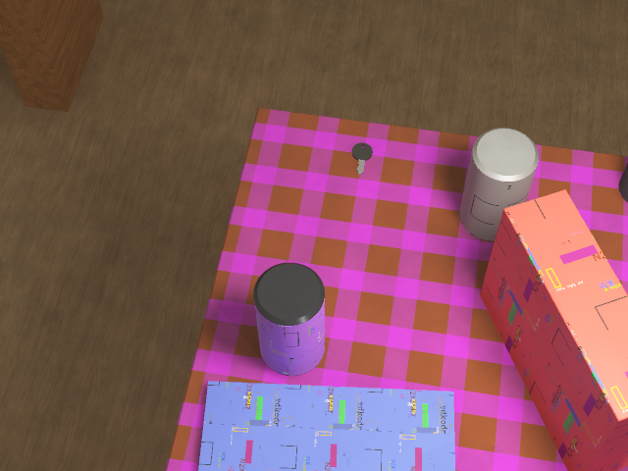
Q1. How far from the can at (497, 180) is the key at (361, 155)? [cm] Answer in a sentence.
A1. The vector from the key at (361, 155) to the can at (497, 180) has a length of 20.5 cm.

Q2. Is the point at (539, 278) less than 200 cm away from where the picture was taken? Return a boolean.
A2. True

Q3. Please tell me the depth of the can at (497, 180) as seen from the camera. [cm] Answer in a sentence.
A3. In camera coordinates, the can at (497, 180) has a depth of 100.7 cm.

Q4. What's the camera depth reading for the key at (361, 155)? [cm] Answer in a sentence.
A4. From the lens, the key at (361, 155) is about 116.4 cm away.

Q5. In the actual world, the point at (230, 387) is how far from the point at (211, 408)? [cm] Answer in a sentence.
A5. The segment joining the point at (230, 387) and the point at (211, 408) has a length of 2.8 cm.

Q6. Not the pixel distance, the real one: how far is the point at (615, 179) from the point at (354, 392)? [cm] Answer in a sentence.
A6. The straight-line distance between the point at (615, 179) and the point at (354, 392) is 39.6 cm.

